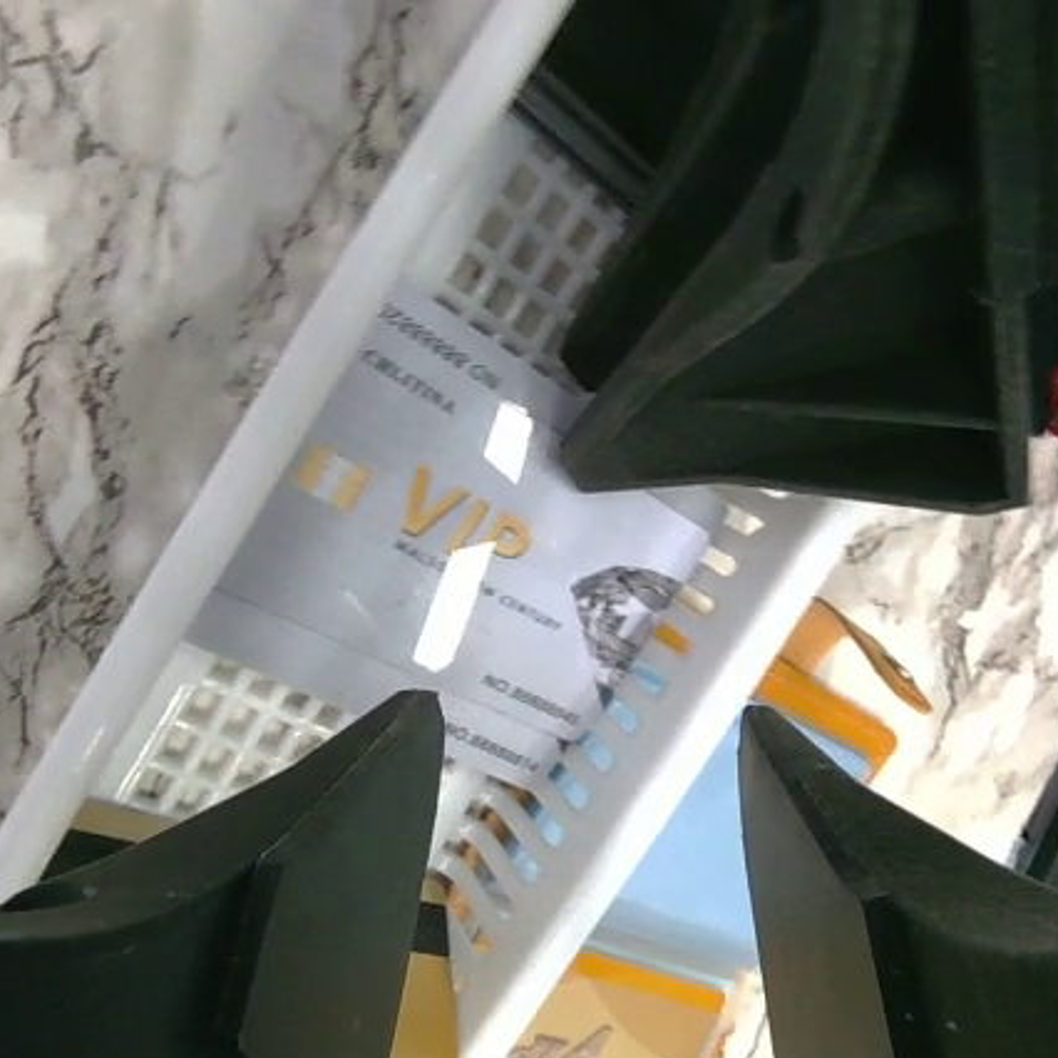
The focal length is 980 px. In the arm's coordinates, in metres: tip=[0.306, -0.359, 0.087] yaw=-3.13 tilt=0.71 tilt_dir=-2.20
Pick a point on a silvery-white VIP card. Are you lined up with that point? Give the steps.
Silvery-white VIP card: at (443, 535)
Spot straight below the gripper: (470, 627)
Gap right in the picture ~ -0.005 m
Gap up in the picture ~ 0.019 m
Picture right, in the arm's axes = (cos(yaw), sin(yaw)) = (cos(-3.13), sin(-3.13)) = (-1.000, -0.012)
Picture up, in the arm's axes = (-sin(yaw), cos(yaw)) = (0.012, -1.000)
Move = gap right * picture right + gap up * picture up = -0.005 * (-1.000, -0.012) + 0.019 * (0.012, -1.000) = (0.005, -0.019) m
Goal = tip + move = (0.306, -0.359) + (0.005, -0.019) = (0.311, -0.378) m
Distance to move = sqrt(0.005**2 + (-0.019)**2) = 0.01965 m
Lined up (within 0.02 m)? 0.01965 < 0.02, so yes
